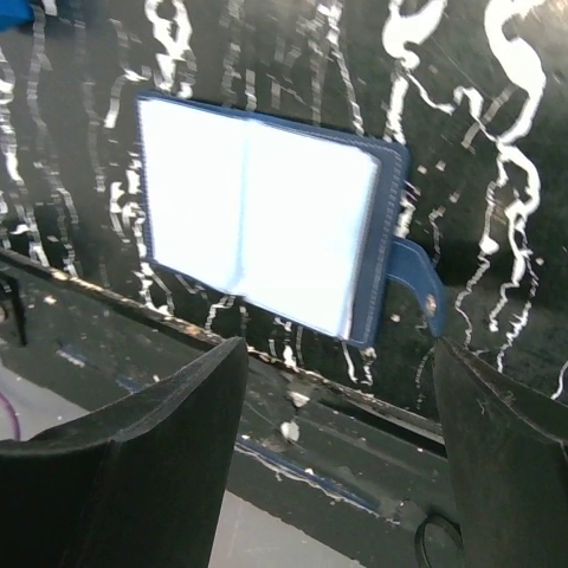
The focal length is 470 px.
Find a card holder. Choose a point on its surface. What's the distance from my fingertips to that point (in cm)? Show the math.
Where the fingertips would meet: at (339, 350), depth: about 14.9 cm
Card holder: at (260, 225), depth: about 23.8 cm
Ahead = object depth - fingertip depth = 23.8 - 14.9 = 8.9 cm
Right of the fingertips: about -4.1 cm
Down from the fingertips: about -5.2 cm
Distance = sqrt(ahead^2 + right^2 + down^2) = sqrt(8.9^2 + (-4.1)^2 + (-5.2)^2) = 11.1 cm
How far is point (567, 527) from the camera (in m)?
0.062
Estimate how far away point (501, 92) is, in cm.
17.6
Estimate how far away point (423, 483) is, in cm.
26.9
